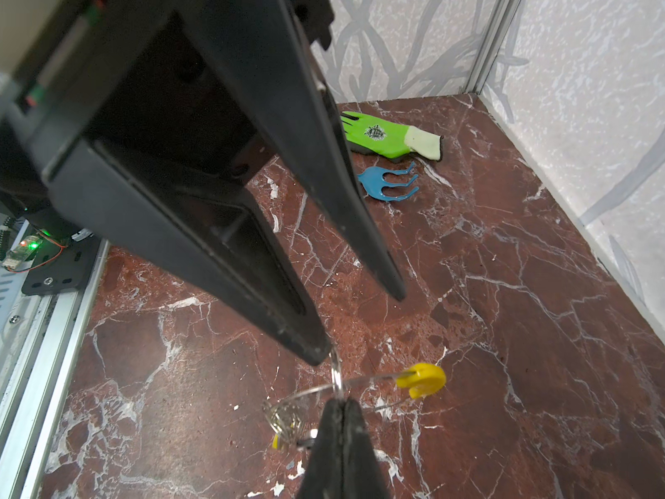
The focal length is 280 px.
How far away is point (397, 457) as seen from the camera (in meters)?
0.281

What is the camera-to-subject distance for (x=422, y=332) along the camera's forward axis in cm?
34.9

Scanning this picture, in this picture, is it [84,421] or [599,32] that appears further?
[599,32]

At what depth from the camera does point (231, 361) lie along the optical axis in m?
0.328

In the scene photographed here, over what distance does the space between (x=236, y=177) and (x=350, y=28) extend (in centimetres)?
59.3

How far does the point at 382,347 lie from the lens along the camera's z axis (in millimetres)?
338

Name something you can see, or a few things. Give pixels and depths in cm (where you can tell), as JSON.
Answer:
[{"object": "blue hand rake", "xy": [375, 181], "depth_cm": 47.6}, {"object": "yellow segment", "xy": [421, 379]}, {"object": "keyring", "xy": [364, 379]}]

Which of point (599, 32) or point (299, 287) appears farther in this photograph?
point (599, 32)

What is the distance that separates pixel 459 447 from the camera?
286 mm

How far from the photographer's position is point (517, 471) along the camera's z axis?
10.87 inches

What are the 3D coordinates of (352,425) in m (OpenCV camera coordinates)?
(0.006, 0.046, 0.077)

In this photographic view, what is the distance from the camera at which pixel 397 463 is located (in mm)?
279

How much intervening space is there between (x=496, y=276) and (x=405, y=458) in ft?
0.826

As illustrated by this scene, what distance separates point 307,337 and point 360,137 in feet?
1.619

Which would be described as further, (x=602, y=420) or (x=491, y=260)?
(x=491, y=260)

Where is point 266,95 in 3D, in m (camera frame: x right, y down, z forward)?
(-0.015, -0.032, 0.062)

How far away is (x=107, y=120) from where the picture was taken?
0.222 ft

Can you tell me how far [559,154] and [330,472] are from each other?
2.075 feet
